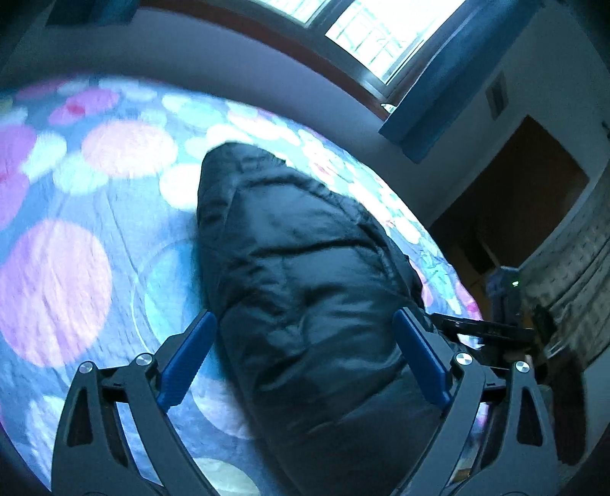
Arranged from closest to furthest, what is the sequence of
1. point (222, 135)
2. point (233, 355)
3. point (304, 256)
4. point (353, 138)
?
point (233, 355) → point (304, 256) → point (222, 135) → point (353, 138)

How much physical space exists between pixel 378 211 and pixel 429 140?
639mm

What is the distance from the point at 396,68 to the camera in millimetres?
877

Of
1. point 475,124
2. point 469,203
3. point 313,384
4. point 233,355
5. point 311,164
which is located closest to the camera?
point 313,384

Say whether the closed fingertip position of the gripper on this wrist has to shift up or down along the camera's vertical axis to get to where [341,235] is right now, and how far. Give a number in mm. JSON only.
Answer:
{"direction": "up", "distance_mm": 45}

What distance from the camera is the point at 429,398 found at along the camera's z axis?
2.57 inches

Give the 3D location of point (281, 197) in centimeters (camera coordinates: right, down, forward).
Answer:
(-2.0, -4.5, 20.8)

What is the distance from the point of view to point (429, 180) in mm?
1591

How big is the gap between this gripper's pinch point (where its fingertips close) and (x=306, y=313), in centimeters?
1.5

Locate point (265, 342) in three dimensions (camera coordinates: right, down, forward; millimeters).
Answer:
(-23, 56, 131)

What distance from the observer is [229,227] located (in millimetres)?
181

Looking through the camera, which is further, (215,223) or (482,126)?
(482,126)

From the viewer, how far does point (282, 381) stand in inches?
4.62

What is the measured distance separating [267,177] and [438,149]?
1.609 metres

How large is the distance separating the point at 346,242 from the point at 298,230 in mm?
42

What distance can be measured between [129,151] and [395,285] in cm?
37.3

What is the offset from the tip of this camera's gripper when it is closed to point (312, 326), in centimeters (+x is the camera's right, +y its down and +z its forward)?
(0.5, 1.2, 0.7)

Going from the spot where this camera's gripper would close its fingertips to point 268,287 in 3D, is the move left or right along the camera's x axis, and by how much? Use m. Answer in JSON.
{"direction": "left", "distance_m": 0.023}

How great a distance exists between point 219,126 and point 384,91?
923mm

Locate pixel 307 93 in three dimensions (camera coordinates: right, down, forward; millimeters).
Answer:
(12, -560, 725)

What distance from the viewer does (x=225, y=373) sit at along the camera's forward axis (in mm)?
158

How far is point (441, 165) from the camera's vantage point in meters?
1.511

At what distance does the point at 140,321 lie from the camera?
143mm

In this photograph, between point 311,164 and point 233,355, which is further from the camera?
point 311,164

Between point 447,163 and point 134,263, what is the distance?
1988 mm

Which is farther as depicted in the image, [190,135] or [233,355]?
[190,135]

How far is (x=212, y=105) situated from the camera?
462mm
